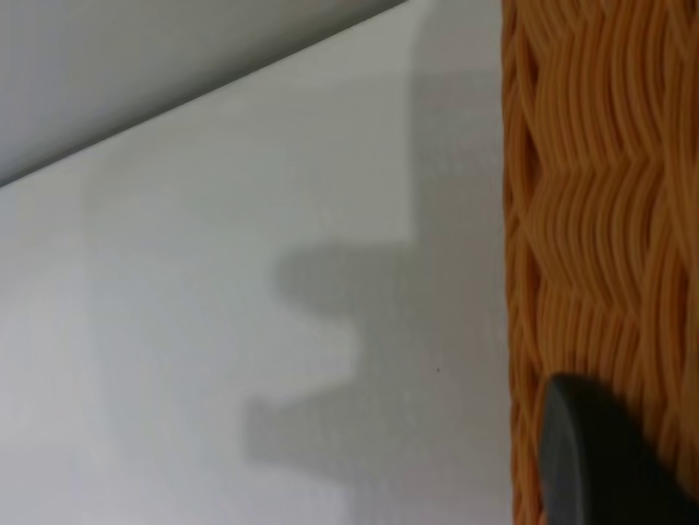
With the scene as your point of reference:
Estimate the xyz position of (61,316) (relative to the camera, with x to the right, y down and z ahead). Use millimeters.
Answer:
(-135, 21, 310)

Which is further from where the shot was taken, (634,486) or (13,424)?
(13,424)

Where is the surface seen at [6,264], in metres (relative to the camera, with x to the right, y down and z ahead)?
(-0.163, -0.003, 0.315)

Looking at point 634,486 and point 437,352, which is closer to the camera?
point 634,486

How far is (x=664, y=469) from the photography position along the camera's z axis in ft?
0.316

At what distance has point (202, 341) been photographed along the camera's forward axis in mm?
304

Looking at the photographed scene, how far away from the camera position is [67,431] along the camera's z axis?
30.2cm

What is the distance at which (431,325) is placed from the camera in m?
0.300

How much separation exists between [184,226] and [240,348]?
6.3cm

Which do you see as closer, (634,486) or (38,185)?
(634,486)

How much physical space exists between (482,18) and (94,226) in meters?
0.206

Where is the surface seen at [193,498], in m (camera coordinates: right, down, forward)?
(-0.072, 0.100, 0.296)

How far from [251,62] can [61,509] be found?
22.6 cm

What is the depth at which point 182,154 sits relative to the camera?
0.317 m

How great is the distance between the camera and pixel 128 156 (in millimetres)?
319

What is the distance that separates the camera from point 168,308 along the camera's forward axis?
307mm

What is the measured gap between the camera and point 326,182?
0.311m

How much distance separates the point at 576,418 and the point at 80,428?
0.836 ft

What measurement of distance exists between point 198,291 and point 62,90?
0.111 m

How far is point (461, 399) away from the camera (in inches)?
11.63

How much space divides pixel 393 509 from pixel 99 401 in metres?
0.139
